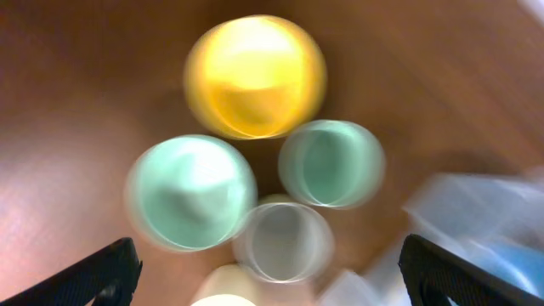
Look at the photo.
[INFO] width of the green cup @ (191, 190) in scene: 15.7 centimetres
